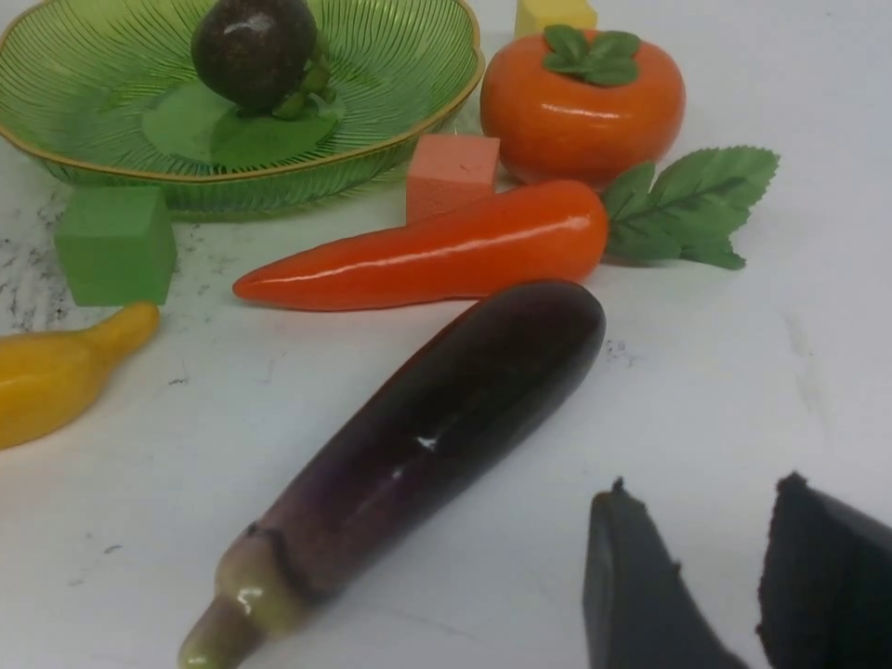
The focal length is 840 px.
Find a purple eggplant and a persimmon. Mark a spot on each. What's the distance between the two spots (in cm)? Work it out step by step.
Purple eggplant: at (417, 436), depth ≈ 23.8 cm
Persimmon: at (580, 102), depth ≈ 34.4 cm
Offset across the image ≈ 14.4 cm
Depth offset = 34.4 - 23.8 = 10.6 cm
Total distance = √(offset across the image² + depth offset²) = √(14.4² + 10.6²) = 17.9 cm
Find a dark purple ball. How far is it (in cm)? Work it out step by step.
Location: (253, 46)
Opposite edges: (191, 57), (313, 57)
Apparent size = 313 - 191 = 122 px
True size ≈ 5.8 cm
Depth = focal length · true size / apparent size = 840 · 5.8 / 122 = 39.9 cm
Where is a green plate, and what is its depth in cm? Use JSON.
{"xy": [72, 122], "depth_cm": 42.5}
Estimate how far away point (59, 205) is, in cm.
39.1
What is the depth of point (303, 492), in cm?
23.1
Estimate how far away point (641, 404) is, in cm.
29.4
